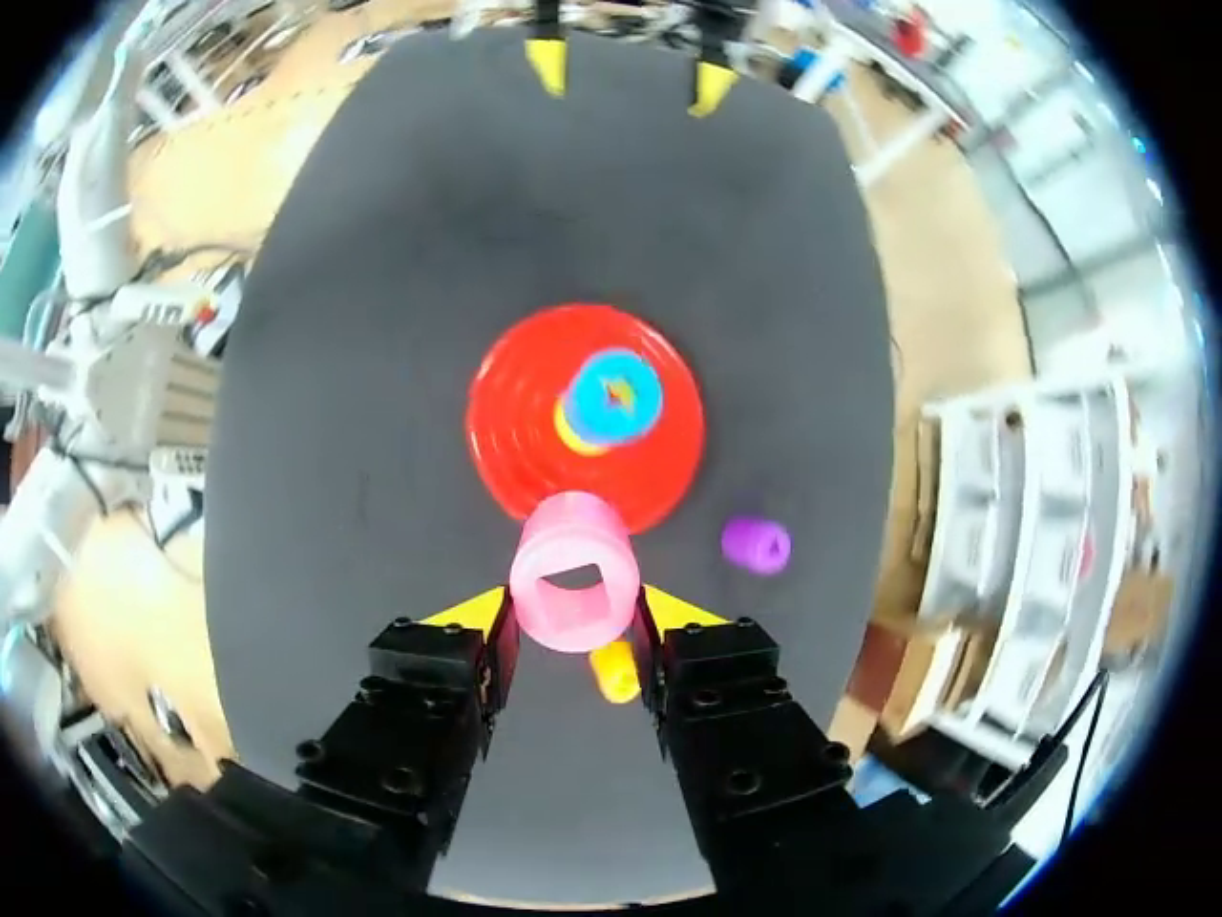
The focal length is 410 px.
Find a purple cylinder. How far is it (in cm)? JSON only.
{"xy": [757, 545], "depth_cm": 26.4}
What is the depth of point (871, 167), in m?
1.122
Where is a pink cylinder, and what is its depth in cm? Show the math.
Position in the image: (575, 530)
Opposite edges: (510, 572), (638, 572)
Size in the image = 638 - 510 = 128 px
True size ≈ 3.6 cm
Distance from the camera = focal length * true size / size in the image = 410 * 3.6 / 128 = 11.5 cm
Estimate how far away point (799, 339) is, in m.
0.320
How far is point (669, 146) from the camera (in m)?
0.316
